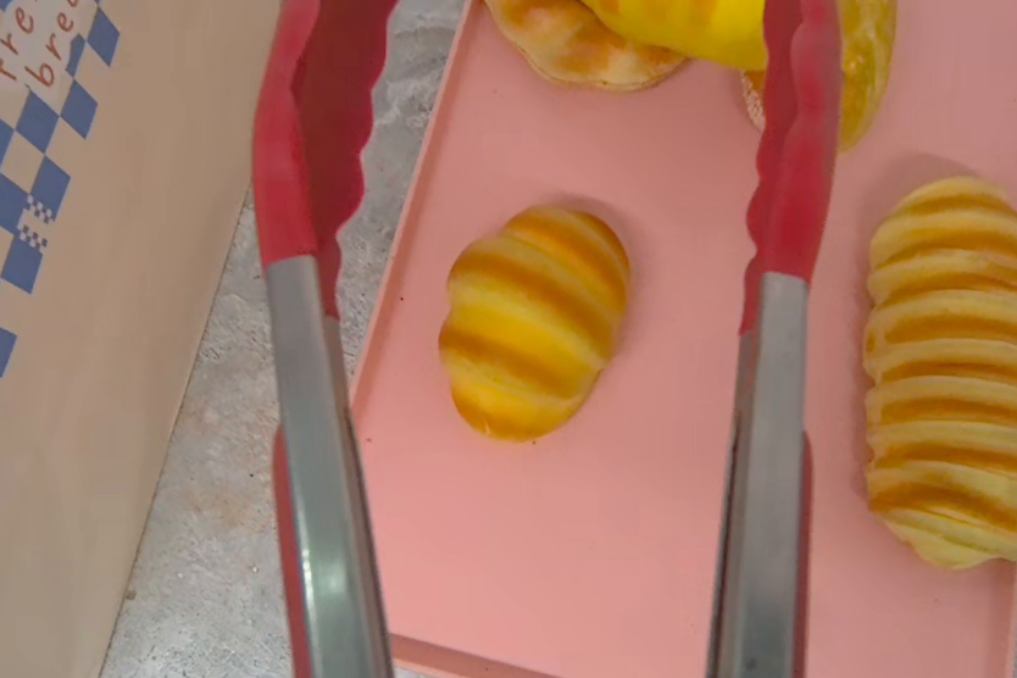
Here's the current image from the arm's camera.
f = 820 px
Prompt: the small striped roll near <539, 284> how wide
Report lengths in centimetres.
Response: About 6 cm, judging by the image.

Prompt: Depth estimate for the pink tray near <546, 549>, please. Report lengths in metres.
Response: About 0.32 m.

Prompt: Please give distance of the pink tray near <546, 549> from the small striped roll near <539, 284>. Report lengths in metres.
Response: The distance is about 0.10 m.

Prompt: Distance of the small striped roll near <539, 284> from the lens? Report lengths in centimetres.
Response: The camera is 30 cm from the small striped roll near <539, 284>.

